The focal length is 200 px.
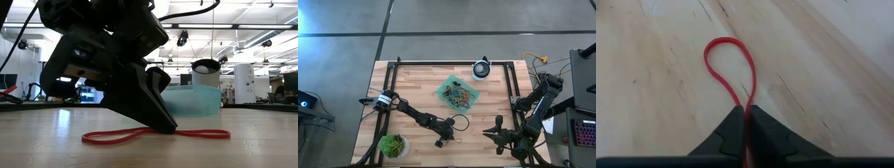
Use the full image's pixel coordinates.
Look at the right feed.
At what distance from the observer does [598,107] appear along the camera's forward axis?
0.345ft

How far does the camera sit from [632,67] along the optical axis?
11.8 centimetres

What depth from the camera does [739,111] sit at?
0.321 feet

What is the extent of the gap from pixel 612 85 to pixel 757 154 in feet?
0.30

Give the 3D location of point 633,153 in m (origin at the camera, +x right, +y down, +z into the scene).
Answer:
(-0.056, 0.035, 0.097)

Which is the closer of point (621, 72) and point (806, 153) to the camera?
point (806, 153)

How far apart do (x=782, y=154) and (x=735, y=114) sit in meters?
0.04

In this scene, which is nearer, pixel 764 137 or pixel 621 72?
pixel 764 137

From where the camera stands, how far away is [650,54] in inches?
4.86

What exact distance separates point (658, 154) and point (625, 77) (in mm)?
51

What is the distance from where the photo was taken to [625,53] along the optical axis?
122 mm

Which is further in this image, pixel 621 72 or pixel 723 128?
pixel 621 72

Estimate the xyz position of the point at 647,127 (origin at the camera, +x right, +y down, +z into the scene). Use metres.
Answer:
(-0.052, 0.023, 0.104)

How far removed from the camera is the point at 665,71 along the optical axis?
0.12 metres

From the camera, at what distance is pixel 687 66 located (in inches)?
4.84

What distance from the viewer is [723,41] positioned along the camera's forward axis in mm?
135

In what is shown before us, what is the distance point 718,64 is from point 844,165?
100mm
